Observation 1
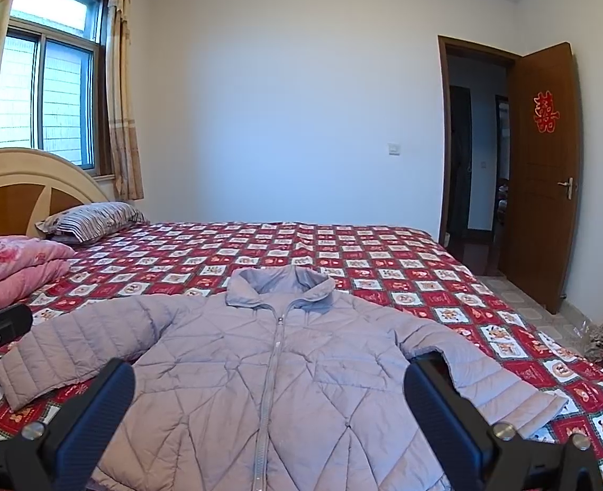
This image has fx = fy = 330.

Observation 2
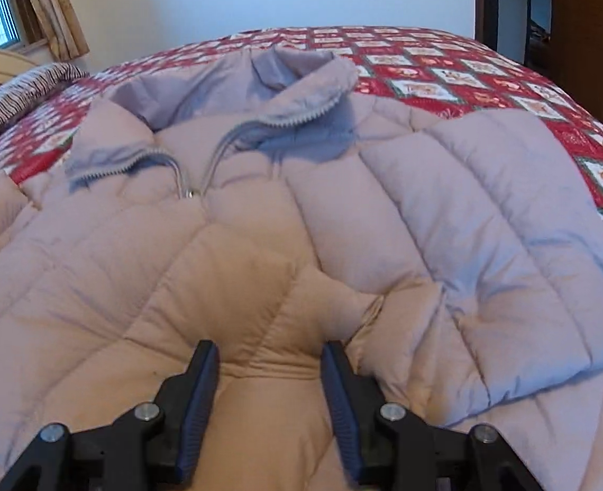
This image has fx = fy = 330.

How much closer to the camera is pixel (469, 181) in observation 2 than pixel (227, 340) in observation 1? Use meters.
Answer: 0.38
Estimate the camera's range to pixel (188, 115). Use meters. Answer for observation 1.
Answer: 2.18
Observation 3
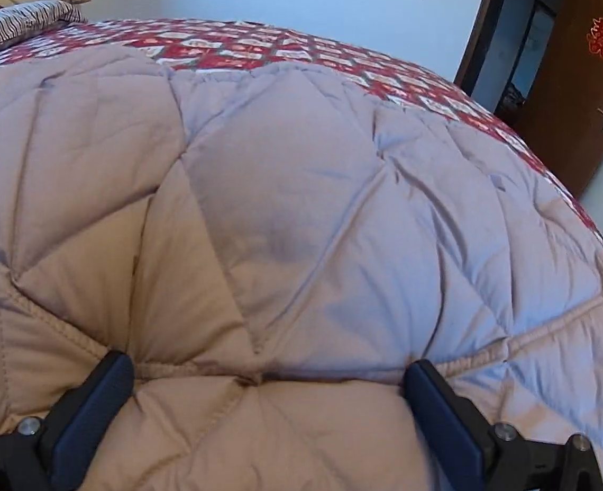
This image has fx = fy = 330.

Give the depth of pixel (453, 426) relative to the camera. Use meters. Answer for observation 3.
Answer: 0.07
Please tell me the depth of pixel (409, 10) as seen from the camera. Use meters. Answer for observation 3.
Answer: 1.47
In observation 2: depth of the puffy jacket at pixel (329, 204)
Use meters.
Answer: 0.15
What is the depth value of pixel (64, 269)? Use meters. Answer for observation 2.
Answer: 0.13
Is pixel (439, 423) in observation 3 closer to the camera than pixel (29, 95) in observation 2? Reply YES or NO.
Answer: YES
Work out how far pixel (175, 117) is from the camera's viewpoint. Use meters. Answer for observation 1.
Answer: 2.18
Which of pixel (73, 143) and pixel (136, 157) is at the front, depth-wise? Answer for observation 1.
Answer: pixel (73, 143)
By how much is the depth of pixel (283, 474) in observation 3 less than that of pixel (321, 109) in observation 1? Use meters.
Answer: 2.14
